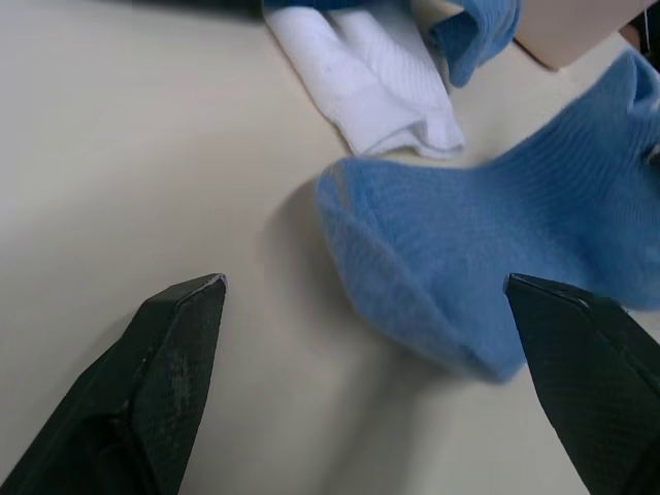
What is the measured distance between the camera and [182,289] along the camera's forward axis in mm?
84

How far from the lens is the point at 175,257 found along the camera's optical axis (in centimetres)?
10.1

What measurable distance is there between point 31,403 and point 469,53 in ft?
0.677

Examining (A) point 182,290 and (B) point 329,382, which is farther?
(B) point 329,382

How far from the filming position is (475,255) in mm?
142

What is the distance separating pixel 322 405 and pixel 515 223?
10.9 centimetres

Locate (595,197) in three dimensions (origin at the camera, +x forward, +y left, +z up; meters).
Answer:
(0.154, -0.099, 0.018)

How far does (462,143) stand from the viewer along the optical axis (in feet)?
0.616

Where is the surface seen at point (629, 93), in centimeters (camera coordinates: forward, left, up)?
(13.9, -10.2, 5.2)

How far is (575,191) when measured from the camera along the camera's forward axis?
0.156 metres

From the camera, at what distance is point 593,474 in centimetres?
6.8

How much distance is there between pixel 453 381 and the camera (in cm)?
12.2

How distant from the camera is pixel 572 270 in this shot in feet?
0.532

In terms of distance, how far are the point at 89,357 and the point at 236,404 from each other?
32 millimetres

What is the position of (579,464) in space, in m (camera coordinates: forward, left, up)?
(0.072, -0.043, -0.039)

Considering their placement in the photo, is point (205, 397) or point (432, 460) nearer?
point (205, 397)

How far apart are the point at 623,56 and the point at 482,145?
0.070 meters

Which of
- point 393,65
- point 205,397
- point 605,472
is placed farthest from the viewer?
point 393,65

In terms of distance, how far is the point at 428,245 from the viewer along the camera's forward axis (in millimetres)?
131

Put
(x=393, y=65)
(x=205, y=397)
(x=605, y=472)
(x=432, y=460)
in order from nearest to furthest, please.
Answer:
(x=605, y=472)
(x=205, y=397)
(x=432, y=460)
(x=393, y=65)

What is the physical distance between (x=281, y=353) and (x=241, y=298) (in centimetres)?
1.7

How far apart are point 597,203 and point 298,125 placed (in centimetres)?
11.6

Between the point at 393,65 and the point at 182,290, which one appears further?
the point at 393,65
